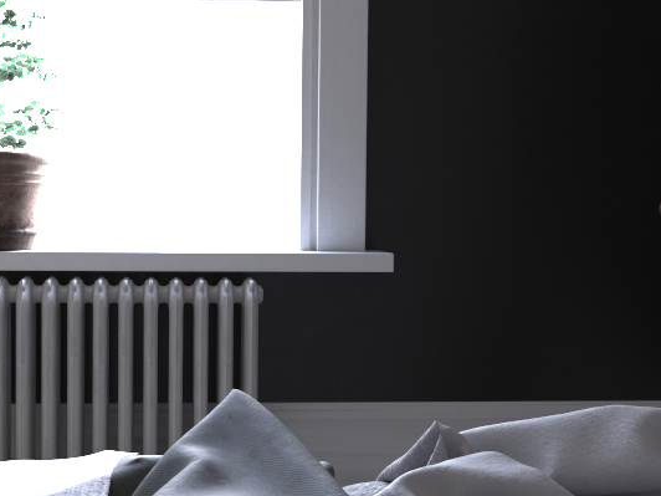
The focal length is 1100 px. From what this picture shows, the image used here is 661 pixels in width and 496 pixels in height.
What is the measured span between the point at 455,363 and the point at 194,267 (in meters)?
1.13

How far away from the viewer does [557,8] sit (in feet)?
14.1

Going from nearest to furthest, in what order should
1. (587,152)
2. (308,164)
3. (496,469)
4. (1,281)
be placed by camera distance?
(496,469) < (1,281) < (308,164) < (587,152)

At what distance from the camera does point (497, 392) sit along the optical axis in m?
4.34

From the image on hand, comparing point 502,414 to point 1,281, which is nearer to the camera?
point 1,281

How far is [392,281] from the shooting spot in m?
4.25

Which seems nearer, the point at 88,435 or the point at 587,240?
the point at 88,435

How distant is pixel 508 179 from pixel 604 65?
579mm

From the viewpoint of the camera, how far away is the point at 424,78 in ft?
13.9

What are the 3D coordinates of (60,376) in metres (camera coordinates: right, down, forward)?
(-1.01, 0.48, 4.08)

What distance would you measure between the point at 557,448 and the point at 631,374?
9.99 ft

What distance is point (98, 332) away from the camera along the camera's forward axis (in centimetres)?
371

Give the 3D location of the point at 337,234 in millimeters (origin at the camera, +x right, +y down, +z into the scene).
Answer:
(23, -50, 4074)

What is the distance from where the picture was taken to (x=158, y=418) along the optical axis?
4119 mm

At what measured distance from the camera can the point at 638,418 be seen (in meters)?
1.49

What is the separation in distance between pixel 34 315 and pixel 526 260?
1.88 m

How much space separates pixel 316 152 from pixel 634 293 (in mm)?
1377

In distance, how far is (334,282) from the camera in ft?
13.8

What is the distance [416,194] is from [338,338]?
2.06 ft

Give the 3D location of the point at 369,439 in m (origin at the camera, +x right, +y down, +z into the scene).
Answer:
(0.15, 0.73, 4.24)

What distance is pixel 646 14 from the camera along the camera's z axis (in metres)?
4.36

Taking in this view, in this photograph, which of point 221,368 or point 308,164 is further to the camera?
point 308,164

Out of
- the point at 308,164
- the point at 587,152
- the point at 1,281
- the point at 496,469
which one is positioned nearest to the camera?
the point at 496,469
